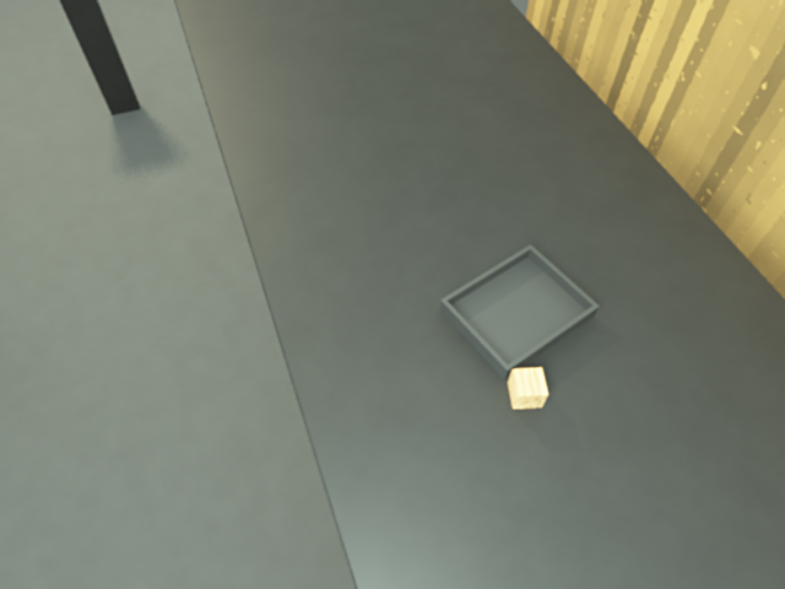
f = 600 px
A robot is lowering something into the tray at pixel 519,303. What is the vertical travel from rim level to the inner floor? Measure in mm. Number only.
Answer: 16
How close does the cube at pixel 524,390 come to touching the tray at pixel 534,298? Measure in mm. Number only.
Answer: 5
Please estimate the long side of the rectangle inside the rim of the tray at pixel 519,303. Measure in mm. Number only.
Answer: 129
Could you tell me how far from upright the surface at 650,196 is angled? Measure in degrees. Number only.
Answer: 90
